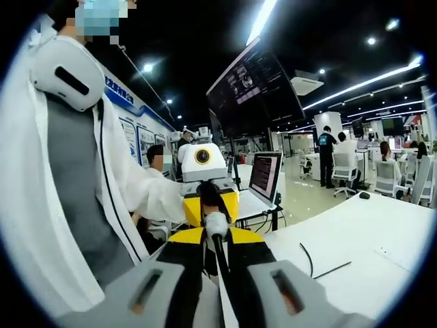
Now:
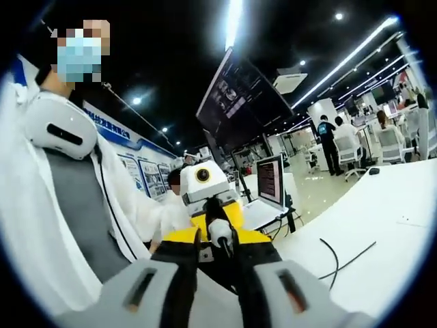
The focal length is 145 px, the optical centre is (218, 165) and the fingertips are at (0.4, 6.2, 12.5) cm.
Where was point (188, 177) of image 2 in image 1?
[186, 155]
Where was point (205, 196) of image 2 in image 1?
[200, 178]
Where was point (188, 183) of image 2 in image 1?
[186, 161]
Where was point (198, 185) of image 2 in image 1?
[195, 165]
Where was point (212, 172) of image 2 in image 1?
[213, 156]
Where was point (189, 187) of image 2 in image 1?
[185, 165]
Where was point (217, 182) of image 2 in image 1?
[216, 167]
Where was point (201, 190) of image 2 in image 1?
[197, 171]
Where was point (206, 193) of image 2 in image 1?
[202, 176]
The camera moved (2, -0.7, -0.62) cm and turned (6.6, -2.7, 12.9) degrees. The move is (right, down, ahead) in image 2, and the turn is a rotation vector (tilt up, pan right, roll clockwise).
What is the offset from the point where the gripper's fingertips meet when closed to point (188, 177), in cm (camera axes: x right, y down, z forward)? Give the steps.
In image 1: (186, 155)
Lens distortion: too large to triangulate
Depth ≈ 25.5 cm
Right of the camera ≈ -5.4 cm
Down from the camera ≈ 2.2 cm
Offset = (right, down, depth) − fingertips = (-5.4, 2.2, 25.5) − (0.4, 6.2, 12.5) = (-5.8, -4.0, 13.0) cm
Between the fingers? no
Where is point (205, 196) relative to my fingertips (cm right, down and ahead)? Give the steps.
In image 1: (200, 178)
Lens distortion: small
Corrected for the turn = (200, 178) rotated by (-6.6, 2.7, -12.9) degrees = (212, 198)
Disparity in x = 212 − 205 = 7 px, too small to triangulate
Depth ≈ 25.0 cm
Right of the camera ≈ -2.3 cm
Down from the camera ≈ 5.5 cm
Offset = (right, down, depth) − fingertips = (-2.3, 5.5, 25.0) − (0.4, 6.2, 12.5) = (-2.7, -0.7, 12.5) cm
Between the fingers? no
